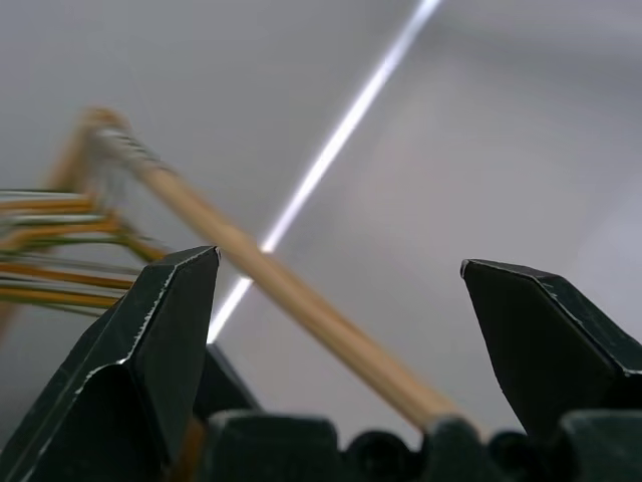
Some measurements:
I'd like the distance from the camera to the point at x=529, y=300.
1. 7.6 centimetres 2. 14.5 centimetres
1.
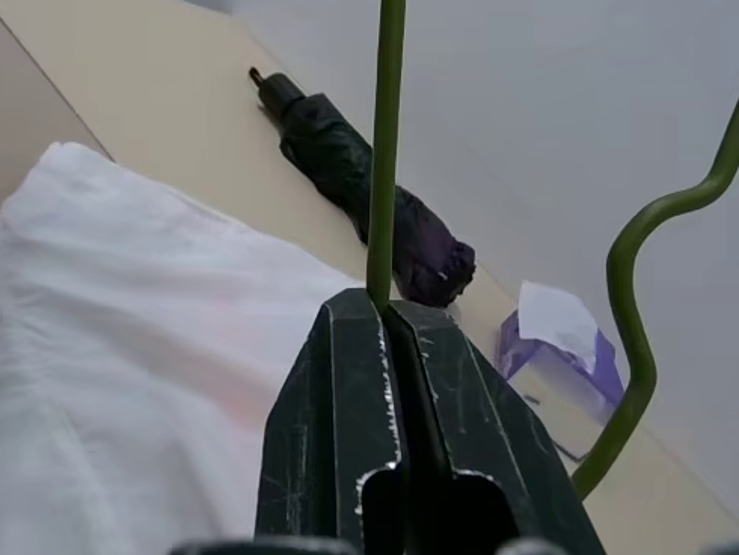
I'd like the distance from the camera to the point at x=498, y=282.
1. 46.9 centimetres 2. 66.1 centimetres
2.
